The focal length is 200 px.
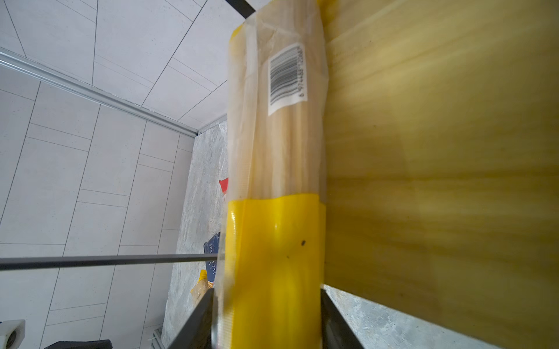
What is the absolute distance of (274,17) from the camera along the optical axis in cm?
11.8

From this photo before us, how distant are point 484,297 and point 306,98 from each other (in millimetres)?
102

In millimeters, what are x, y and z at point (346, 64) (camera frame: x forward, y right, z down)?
(119, 46, -69)

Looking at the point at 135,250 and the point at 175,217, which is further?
the point at 175,217

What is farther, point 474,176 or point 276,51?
point 276,51

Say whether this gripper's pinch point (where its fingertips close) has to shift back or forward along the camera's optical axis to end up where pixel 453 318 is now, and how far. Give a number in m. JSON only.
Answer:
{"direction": "back", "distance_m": 0.022}

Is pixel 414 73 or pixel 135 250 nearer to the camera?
pixel 414 73

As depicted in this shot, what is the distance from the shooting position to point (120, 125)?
2.238ft

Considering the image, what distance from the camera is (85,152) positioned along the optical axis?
0.624 meters

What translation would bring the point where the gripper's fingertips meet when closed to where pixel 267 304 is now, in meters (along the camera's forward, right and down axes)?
(-0.019, -0.002, -0.008)

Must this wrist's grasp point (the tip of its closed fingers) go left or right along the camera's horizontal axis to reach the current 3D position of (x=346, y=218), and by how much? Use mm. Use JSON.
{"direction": "right", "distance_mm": 41}

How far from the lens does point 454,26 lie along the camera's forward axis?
0.282ft

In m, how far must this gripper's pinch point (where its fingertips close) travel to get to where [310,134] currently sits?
0.076

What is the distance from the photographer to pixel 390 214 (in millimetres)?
94

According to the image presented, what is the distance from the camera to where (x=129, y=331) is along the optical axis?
2.284 ft

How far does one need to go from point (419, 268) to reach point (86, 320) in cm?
92.3

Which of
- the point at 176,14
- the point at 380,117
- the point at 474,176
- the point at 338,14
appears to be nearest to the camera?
the point at 474,176

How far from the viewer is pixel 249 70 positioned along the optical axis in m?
0.119

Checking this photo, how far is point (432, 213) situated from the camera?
0.271 ft

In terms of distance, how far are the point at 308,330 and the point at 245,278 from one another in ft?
0.096

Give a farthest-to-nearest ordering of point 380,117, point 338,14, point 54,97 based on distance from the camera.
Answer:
point 54,97, point 338,14, point 380,117

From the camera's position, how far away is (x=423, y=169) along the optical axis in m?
0.087

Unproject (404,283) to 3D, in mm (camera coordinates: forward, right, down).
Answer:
(86, 59, 41)

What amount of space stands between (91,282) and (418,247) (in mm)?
884

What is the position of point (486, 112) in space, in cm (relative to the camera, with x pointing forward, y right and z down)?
(7.5, 8.3, -2.6)

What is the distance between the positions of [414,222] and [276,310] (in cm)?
6.9
